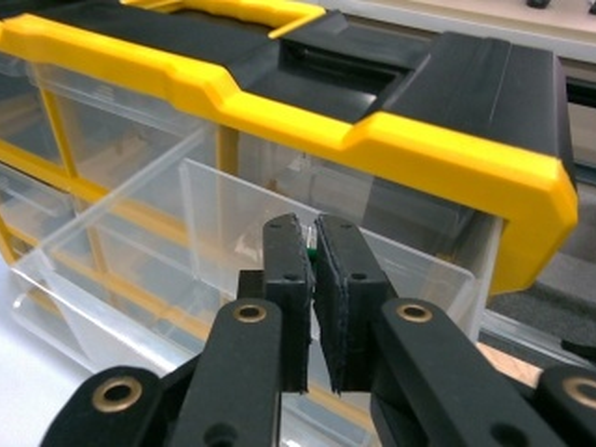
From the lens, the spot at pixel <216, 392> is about 5.4 centimeters away.
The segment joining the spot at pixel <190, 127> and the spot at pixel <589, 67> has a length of 128.3 centimeters.
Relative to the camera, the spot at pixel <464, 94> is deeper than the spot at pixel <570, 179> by 3.0 centimeters.
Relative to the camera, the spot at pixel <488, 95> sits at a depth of 17.2 centimeters.
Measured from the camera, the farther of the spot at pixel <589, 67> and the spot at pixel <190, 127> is the spot at pixel <589, 67>.
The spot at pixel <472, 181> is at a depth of 13.4 centimeters.
